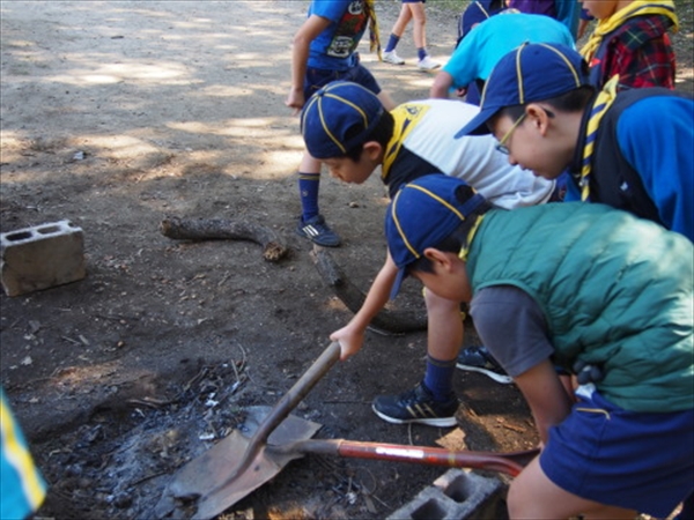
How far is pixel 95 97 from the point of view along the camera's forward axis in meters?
6.71

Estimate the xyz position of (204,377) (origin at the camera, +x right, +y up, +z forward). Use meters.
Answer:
(-0.66, -0.54, 3.13)

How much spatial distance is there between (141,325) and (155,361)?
1.13ft

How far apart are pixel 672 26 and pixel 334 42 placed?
6.23ft

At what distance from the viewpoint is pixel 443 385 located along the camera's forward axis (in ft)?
9.21

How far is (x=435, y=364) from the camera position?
276 cm

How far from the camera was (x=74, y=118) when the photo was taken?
6.09 meters

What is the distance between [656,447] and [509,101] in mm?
1006

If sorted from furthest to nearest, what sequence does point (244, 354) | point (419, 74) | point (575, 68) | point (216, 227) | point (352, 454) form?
point (419, 74) → point (216, 227) → point (244, 354) → point (352, 454) → point (575, 68)

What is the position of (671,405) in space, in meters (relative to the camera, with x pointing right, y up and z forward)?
(0.77, -0.34, 1.61)

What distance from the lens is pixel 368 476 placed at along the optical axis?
2.66 metres

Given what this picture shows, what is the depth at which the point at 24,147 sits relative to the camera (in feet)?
17.6

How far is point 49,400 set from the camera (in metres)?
2.95

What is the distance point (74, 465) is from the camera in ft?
8.77

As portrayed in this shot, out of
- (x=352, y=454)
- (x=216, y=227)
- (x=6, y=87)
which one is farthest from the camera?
(x=6, y=87)

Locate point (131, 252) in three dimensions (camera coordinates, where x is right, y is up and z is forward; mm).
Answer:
(-1299, 45, 4113)

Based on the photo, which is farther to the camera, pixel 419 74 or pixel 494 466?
pixel 419 74

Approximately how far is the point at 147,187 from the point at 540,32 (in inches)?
117

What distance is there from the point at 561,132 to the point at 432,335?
1.05m

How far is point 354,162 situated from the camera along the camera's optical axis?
2.60 m

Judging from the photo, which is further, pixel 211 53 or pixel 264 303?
pixel 211 53

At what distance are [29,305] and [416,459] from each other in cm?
232

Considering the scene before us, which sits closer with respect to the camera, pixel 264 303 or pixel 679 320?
pixel 679 320
